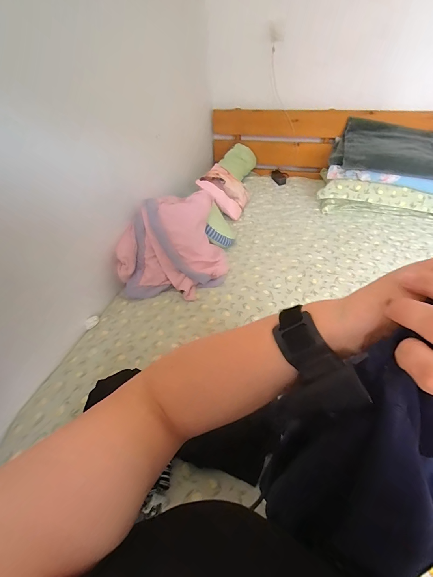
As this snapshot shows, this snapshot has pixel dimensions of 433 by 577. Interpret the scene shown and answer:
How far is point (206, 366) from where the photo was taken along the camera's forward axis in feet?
0.84

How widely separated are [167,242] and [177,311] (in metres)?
0.29

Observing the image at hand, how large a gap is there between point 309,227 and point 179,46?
4.349 ft

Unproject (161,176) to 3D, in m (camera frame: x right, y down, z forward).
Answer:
(-0.318, -0.642, 1.643)

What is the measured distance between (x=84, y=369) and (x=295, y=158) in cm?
174.3

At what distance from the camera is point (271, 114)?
69.65 inches

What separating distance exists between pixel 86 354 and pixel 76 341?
10.5 cm

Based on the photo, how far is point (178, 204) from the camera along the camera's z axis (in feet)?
3.98

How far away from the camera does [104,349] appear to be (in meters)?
1.04

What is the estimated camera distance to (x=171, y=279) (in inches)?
47.70

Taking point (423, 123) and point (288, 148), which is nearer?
point (423, 123)

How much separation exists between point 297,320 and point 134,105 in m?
1.43

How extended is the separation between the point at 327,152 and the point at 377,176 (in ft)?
1.48

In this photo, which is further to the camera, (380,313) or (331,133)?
(331,133)

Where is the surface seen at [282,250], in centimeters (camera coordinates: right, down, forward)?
(32.1, -18.3, 138.9)

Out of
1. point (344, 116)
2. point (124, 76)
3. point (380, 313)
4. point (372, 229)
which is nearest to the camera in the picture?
point (380, 313)

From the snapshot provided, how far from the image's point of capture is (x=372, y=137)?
156.6 centimetres

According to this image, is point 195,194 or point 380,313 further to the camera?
point 195,194

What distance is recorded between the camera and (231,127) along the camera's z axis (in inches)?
72.77

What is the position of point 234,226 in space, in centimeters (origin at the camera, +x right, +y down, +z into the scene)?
(9.8, -33.3, 153.2)

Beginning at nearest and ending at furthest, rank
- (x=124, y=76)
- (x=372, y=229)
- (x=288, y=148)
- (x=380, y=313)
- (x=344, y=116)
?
(x=380, y=313), (x=124, y=76), (x=372, y=229), (x=344, y=116), (x=288, y=148)

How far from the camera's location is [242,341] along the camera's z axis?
26.2cm

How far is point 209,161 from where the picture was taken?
6.604 feet
